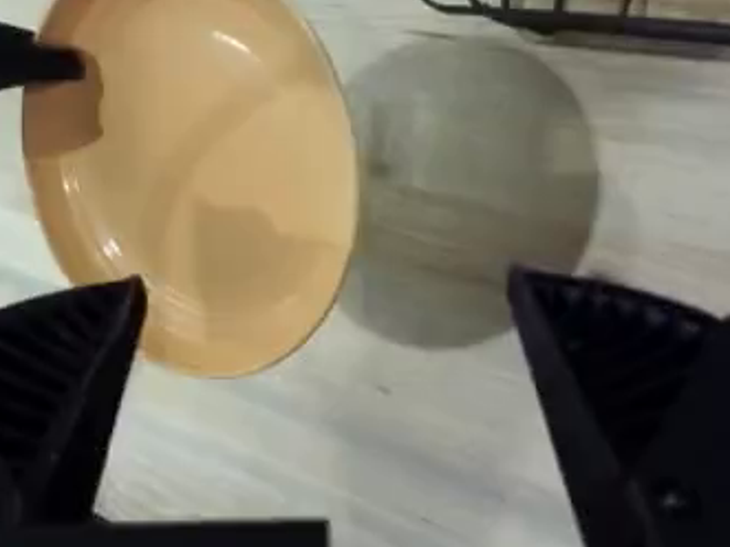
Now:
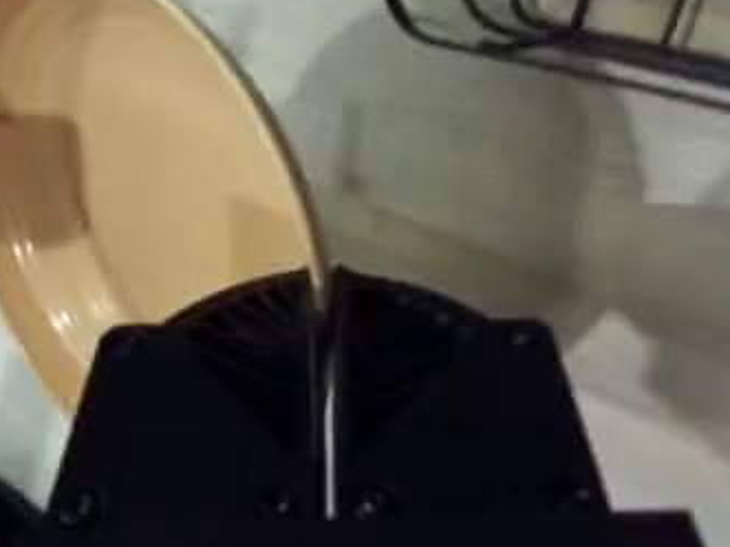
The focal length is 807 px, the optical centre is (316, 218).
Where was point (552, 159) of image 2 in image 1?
[542, 128]
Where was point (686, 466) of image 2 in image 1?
hidden
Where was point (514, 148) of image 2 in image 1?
[512, 123]
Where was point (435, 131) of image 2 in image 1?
[447, 118]
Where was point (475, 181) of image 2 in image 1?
[481, 154]
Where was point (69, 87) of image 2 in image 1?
[191, 12]
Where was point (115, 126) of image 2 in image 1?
[224, 39]
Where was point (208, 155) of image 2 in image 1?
[296, 38]
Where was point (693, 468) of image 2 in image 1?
hidden
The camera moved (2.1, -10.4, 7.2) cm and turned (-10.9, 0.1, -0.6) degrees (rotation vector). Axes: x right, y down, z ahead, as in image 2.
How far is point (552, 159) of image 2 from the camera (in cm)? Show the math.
Same point in image 1: (542, 128)
Lens distortion: small
Without the rotation = (542, 128) rotated by (10.9, -0.1, 0.6) degrees = (551, -30)
Shift in y = -30 - 159 = -189 px
Pixels from centre = -30 - 218 = -248 px
Depth = (focal length · move down - pixels from centre · move ahead) / shift = (807 · (-10.4) - (-248) · 7.2) / (-189) = (-8392.8 - (-1785.6)) / (-189) = -6607.2 / (-189) = 35.0 cm
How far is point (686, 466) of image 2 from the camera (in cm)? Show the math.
Same point in image 1: hidden, so can't triangulate
Depth by eye ≈ 33.2 cm
